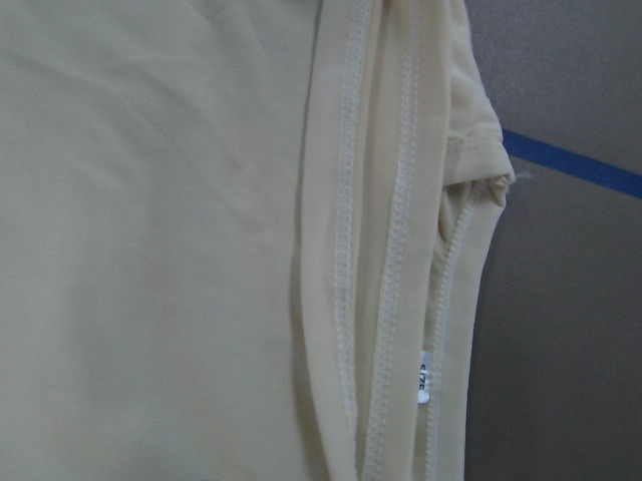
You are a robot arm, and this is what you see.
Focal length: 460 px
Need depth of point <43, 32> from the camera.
roughly 17.6 centimeters

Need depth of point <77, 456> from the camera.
roughly 16.8 centimeters

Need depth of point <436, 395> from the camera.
roughly 18.4 centimeters

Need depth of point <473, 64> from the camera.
roughly 19.5 centimeters

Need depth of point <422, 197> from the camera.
roughly 18.5 centimeters

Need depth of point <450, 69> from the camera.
roughly 18.8 centimeters

